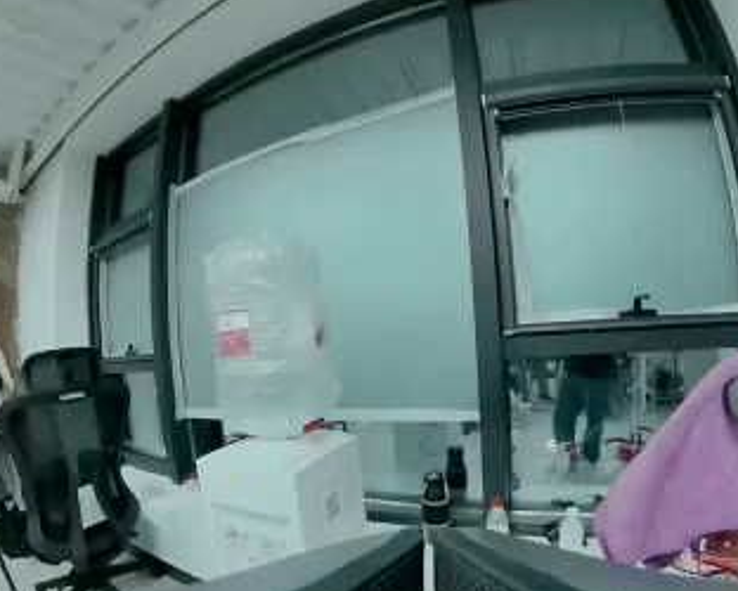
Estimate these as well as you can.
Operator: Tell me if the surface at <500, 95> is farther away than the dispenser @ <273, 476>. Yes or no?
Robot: Yes
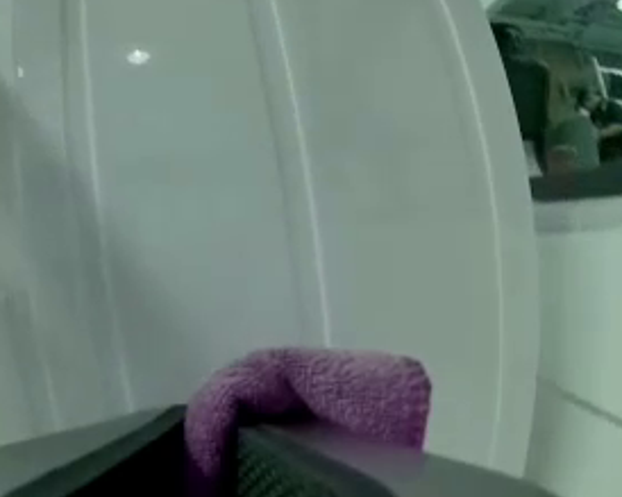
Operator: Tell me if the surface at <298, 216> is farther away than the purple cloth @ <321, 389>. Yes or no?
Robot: Yes
